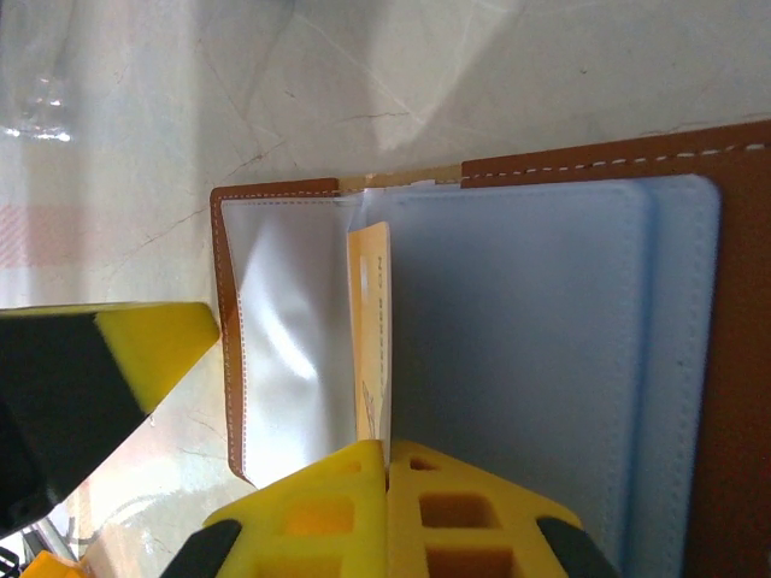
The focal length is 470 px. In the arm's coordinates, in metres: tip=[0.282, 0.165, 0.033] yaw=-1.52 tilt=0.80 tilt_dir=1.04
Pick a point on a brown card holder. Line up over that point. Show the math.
Brown card holder: pixel (729, 530)
Where the gripper would land: (435, 445)
Error right in the image ≈ 0.053 m
Error up in the image ≈ -0.002 m
Image right, in the arm's axes = (cos(yaw), sin(yaw)) = (cos(-1.52), sin(-1.52)) = (0.051, -0.999)
Image up, in the arm's axes = (-sin(yaw), cos(yaw)) = (0.999, 0.051)
Move = error right × image right + error up × image up = 0.053 × (0.051, -0.999) + (-0.002) × (0.999, 0.051) = (0.001, -0.053) m
Target = tip + move = (0.282, 0.165) + (0.001, -0.053) = (0.283, 0.112) m
Distance to move = √(0.001² + (-0.053)²) = 0.053 m
Lined up before moving (within 0.02 m)? 0.053 ≥ 0.02, so no
